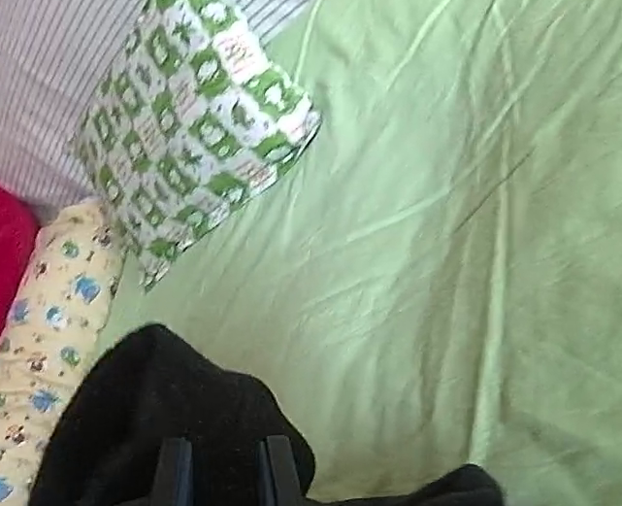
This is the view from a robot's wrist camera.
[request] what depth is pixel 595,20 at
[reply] About 0.252 m.
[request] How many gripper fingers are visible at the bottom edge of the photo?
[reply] Two gripper fingers are visible at the bottom edge.
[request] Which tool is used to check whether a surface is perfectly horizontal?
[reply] A spirit level.
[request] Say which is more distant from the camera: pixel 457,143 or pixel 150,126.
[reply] Pixel 150,126.
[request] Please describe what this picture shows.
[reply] The picture shows a wrinkled light green sheet with a green and white checkered pillow, a pale yellow printed pillow, a red item at the left edge, and black fabric near the dark jaws of a gripper.
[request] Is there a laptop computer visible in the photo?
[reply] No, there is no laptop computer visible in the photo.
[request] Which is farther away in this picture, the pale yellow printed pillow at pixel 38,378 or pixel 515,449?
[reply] The pale yellow printed pillow at pixel 38,378.
